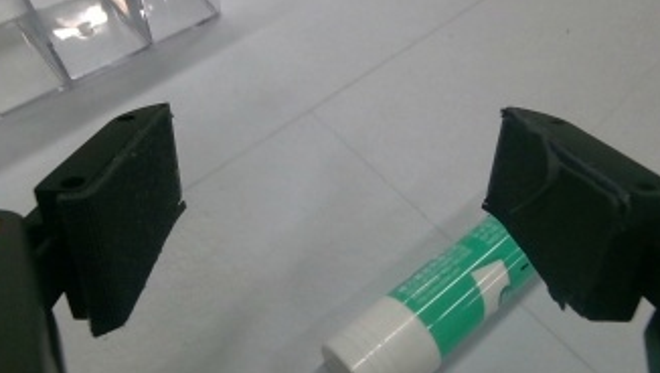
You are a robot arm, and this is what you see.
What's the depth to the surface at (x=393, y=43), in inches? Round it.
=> about 9 inches
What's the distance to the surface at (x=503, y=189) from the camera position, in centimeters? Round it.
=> about 11 centimeters
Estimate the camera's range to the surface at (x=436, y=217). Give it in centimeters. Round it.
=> about 18 centimeters
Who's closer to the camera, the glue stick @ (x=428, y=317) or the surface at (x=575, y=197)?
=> the surface at (x=575, y=197)
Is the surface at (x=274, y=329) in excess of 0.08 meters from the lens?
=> yes
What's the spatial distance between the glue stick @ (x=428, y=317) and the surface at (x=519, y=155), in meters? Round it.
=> about 0.06 meters
